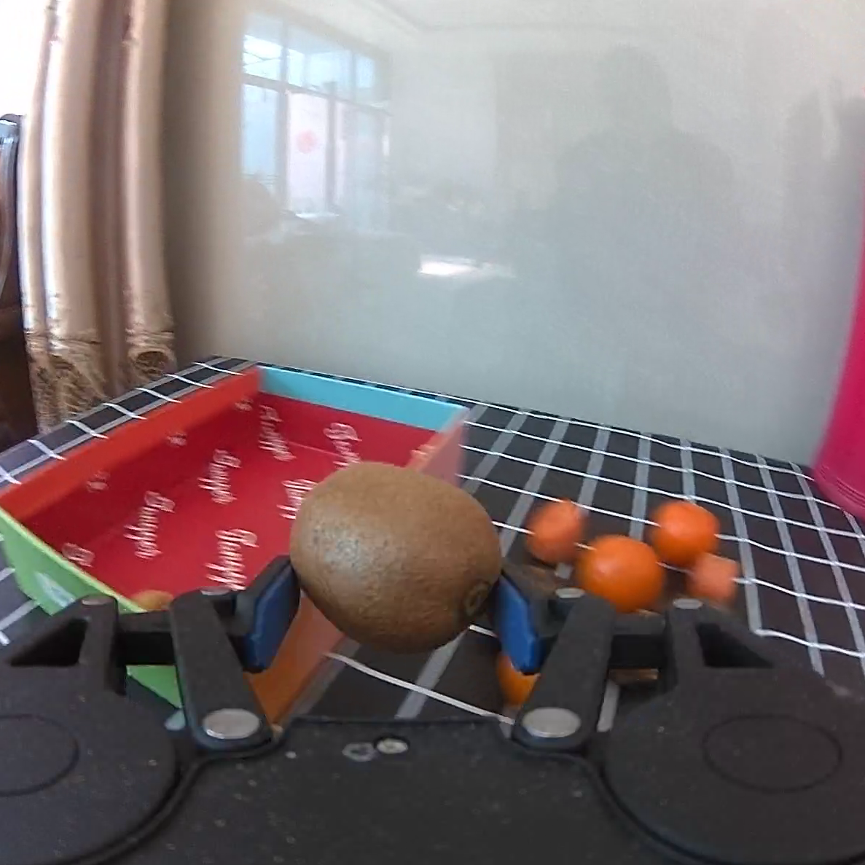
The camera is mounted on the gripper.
- The black checked cloth at pixel (844, 607) or the brown kiwi at pixel (391, 551): which one is nearer the camera?
- The brown kiwi is in front.
- Give the depth of the orange at pixel (622, 570) relative to the camera.
- 9.4 in, roughly.
- Find the true width of the brown kiwi at pixel (391, 551).
- I'd estimate 1.9 in.
